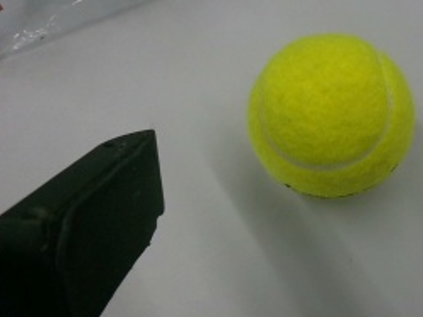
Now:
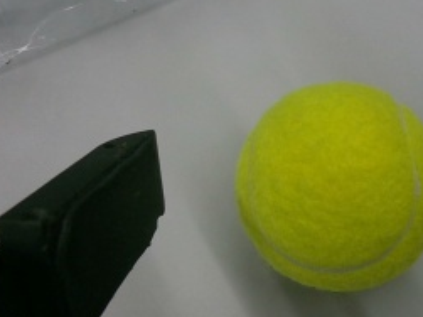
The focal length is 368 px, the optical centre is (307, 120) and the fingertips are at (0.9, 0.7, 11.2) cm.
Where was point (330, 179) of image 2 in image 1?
[324, 91]
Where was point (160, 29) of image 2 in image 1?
[174, 12]
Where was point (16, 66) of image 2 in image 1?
[49, 41]
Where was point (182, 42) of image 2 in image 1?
[193, 23]
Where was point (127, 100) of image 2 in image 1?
[146, 69]
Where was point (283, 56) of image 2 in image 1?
[281, 34]
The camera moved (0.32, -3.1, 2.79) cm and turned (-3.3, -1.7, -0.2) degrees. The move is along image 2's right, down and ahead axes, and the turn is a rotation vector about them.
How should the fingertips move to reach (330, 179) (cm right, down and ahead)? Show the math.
Same point in image 1: (324, 91)
Lens distortion: small
Corrected for the turn = (324, 91) rotated by (3.3, 1.7, 0.2) degrees = (335, 70)
Disparity in y = 70 - 179 = -109 px
Pixels from centre = 70 - 120 = -50 px
Depth = (focal length * move down - pixels from centre * move ahead) / disparity = (368 * (-3.1) - (-50) * 2.79) / (-109) = (-1140.8 - (-139.5)) / (-109) = -1001.3 / (-109) = 9.2 cm
Right of the camera = (x - centre x) * depth / focal length = (330 - 307) * 9.2 / 368 = 0.6 cm
Down from the camera = (y - centre y) * depth / focal length = (179 - 120) * 9.2 / 368 = 1.5 cm
From the fingertips = (right, down, depth) - fingertips = (0.6, 1.5, 9.2) - (0.9, 0.7, 11.2) = (-0.3, 0.8, -2.0) cm
Would closing now pinch that exact spot? yes
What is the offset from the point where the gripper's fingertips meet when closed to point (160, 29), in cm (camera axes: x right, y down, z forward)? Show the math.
Same point in image 1: (174, 12)
Lens distortion: small
Corrected for the turn = (174, 12) rotated by (3.3, 1.7, 0.2) degrees = (184, -11)
Disparity in y = -11 - 29 = -40 px
Pixels from centre = -11 - 120 = -131 px
Depth = (focal length * move down - pixels from centre * move ahead) / disparity = (368 * (-3.1) - (-131) * 2.79) / (-40) = (-1140.8 - (-365.49)) / (-40) = -775.31 / (-40) = 19.4 cm
Right of the camera = (x - centre x) * depth / focal length = (160 - 307) * 19.4 / 368 = -7.7 cm
Down from the camera = (y - centre y) * depth / focal length = (29 - 120) * 19.4 / 368 = -4.8 cm
From the fingertips = (right, down, depth) - fingertips = (-7.7, -4.8, 19.4) - (0.9, 0.7, 11.2) = (-8.6, -5.5, 8.2) cm
Would closing now pinch that exact spot? no
